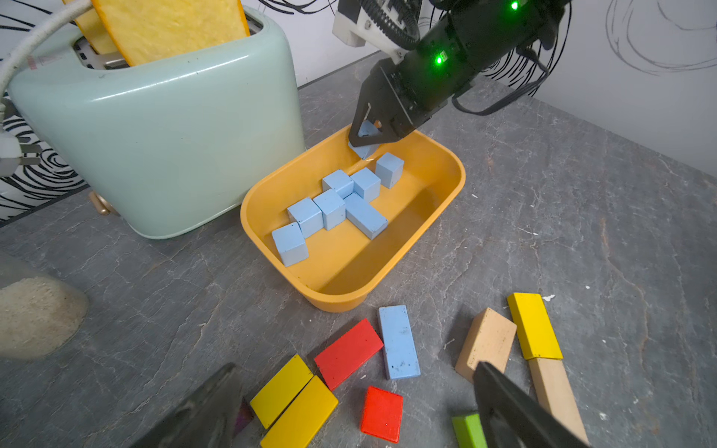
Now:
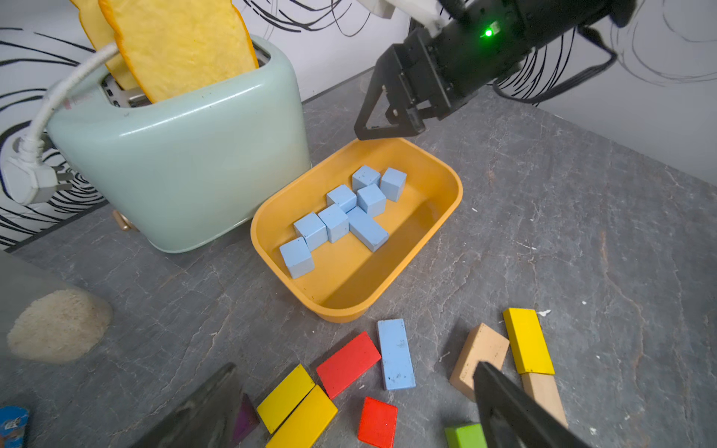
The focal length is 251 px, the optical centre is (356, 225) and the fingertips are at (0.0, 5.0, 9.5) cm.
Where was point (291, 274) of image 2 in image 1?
[284, 261]
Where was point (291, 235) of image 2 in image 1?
[285, 220]
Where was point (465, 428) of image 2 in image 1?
[473, 417]
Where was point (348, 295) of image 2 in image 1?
[346, 281]
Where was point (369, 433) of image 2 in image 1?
[373, 425]
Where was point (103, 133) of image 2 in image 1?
[74, 95]
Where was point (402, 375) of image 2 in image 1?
[406, 363]
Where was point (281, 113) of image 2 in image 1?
[274, 88]
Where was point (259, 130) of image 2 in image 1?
[251, 105]
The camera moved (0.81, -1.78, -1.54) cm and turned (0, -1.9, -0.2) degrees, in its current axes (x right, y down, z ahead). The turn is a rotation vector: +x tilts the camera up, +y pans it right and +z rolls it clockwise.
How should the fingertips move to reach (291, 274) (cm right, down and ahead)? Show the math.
In image 1: (284, 261)
Lens distortion: small, but non-square pixels can throw off triangulation
Depth ~ 29.2 cm
Right of the camera ~ -7.5 cm
Down from the camera ~ 5.3 cm
Offset = (right, down, depth) - fingertips = (-7.5, 5.3, 29.2) - (0.0, 5.0, 9.5) = (-7.5, 0.3, 19.7) cm
Would closing now pinch that exact spot? no
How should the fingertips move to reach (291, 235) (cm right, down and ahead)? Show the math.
In image 1: (285, 220)
Lens distortion: small, but non-square pixels can throw off triangulation
Depth ~ 33.4 cm
Right of the camera = (x - centre x) * depth / focal length = (291 - 356) * 33.4 / 251 = -8.6 cm
Down from the camera = (y - centre y) * depth / focal length = (235 - 225) * 33.4 / 251 = 1.3 cm
Offset = (right, down, depth) - fingertips = (-8.6, 1.3, 33.4) - (0.0, 5.0, 9.5) = (-8.6, -3.7, 23.9) cm
Would closing now pinch that exact spot? no
